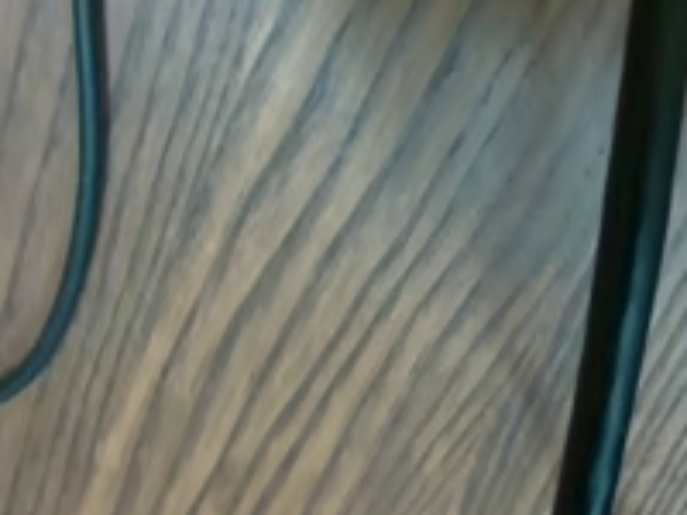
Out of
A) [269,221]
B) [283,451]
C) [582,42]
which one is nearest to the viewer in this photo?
[582,42]

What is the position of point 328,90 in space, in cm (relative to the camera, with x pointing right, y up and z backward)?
(-0.2, 3.0, -20.8)

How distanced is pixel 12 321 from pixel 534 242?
0.106 meters

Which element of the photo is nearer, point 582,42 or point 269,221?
point 582,42

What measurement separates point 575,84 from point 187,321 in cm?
9.1

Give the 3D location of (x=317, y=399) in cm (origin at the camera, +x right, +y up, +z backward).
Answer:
(-0.4, -3.0, -23.7)

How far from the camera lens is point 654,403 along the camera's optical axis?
0.225 m

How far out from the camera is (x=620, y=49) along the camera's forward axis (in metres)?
0.196

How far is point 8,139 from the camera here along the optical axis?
0.223 m

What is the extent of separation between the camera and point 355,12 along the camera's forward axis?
0.201m

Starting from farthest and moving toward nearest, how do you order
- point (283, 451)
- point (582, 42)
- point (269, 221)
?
point (283, 451) > point (269, 221) > point (582, 42)

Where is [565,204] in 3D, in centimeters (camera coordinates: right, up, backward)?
(4.2, 1.0, -21.0)

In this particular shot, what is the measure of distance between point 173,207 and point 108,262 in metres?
0.019

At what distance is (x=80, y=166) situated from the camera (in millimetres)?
218

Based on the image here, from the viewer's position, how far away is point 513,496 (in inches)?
9.49

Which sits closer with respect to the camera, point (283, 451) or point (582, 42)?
point (582, 42)

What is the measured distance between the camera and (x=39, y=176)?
0.225 m

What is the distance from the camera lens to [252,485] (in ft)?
0.819

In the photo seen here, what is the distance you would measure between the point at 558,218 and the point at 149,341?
3.41 inches

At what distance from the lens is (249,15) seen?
0.205m
